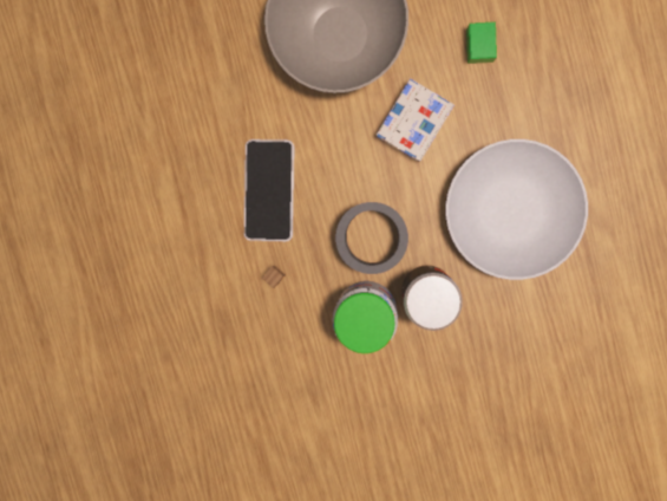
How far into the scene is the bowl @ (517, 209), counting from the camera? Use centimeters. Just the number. 83.4
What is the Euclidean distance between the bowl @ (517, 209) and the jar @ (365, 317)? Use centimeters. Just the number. 27.4
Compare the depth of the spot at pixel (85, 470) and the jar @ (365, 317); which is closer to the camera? jar @ (365, 317)
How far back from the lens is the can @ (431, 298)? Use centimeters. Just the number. 74.9
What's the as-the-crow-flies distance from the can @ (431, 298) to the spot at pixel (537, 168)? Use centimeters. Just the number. 25.0
